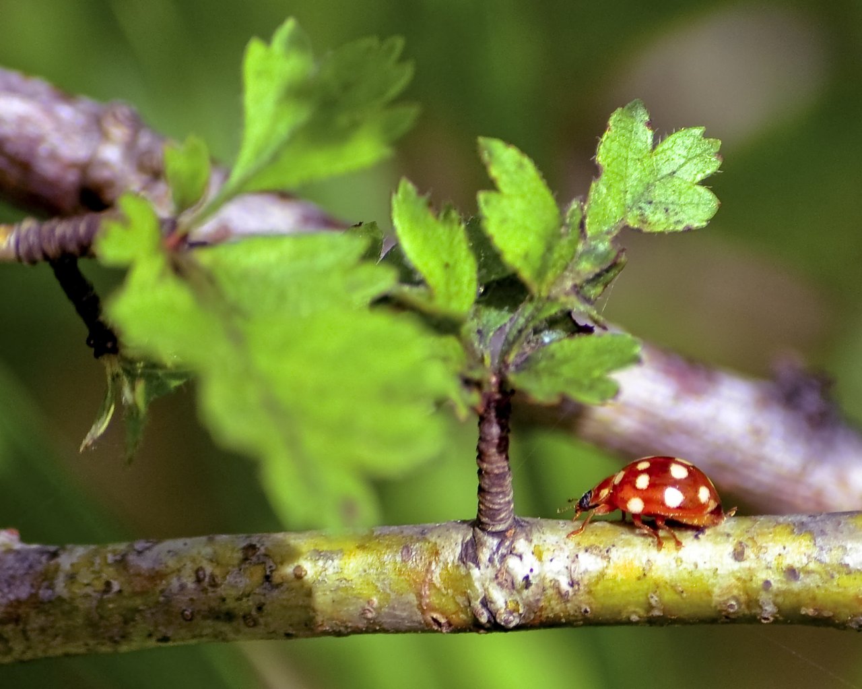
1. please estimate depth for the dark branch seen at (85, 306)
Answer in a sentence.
The estimated depth of the dark branch seen at (85, 306) from the camera is 5 cm.
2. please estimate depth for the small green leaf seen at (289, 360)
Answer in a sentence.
The estimated depth of the small green leaf seen at (289, 360) from the camera is 3 cm.
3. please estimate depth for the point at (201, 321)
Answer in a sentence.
The estimated depth of the point at (201, 321) from the camera is 3 cm.
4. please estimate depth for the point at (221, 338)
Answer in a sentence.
The estimated depth of the point at (221, 338) from the camera is 3 cm.
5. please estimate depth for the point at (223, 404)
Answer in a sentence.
The estimated depth of the point at (223, 404) from the camera is 3 cm.
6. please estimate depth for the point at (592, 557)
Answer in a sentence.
The estimated depth of the point at (592, 557) from the camera is 5 cm.
